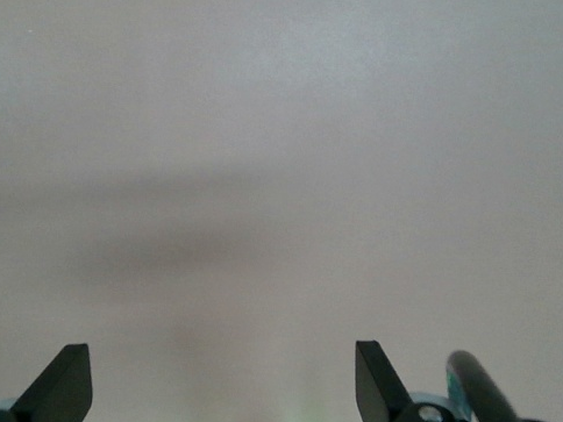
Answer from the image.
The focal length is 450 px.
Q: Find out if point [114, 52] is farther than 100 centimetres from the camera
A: No
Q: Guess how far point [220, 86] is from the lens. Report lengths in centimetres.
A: Approximately 61 centimetres
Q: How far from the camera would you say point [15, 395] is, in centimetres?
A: Approximately 71 centimetres
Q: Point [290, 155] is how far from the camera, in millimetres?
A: Approximately 634 millimetres
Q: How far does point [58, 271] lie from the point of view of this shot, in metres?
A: Approximately 0.66 metres
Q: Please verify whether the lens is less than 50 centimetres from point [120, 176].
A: No
